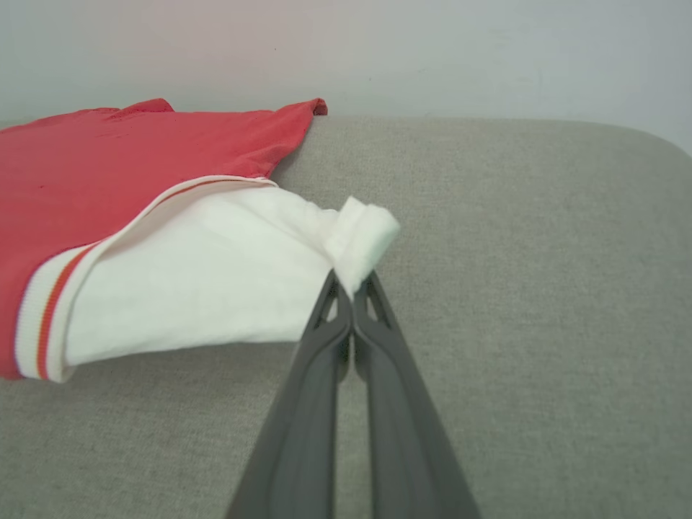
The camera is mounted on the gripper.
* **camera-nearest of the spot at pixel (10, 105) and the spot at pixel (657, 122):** the spot at pixel (657, 122)
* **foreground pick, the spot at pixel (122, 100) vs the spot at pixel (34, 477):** the spot at pixel (34, 477)
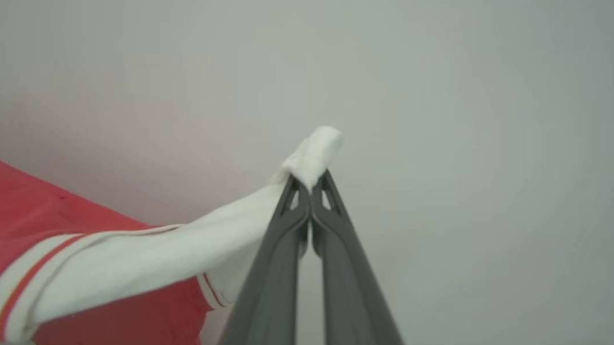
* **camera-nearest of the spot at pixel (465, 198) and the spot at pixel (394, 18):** the spot at pixel (394, 18)
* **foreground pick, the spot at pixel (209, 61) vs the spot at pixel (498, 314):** the spot at pixel (209, 61)
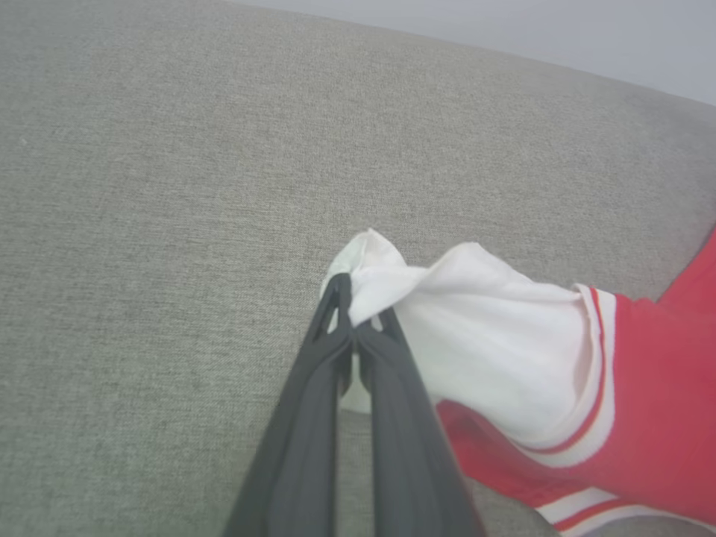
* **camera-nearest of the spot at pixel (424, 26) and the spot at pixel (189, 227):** the spot at pixel (189, 227)
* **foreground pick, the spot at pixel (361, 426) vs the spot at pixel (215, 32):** the spot at pixel (361, 426)
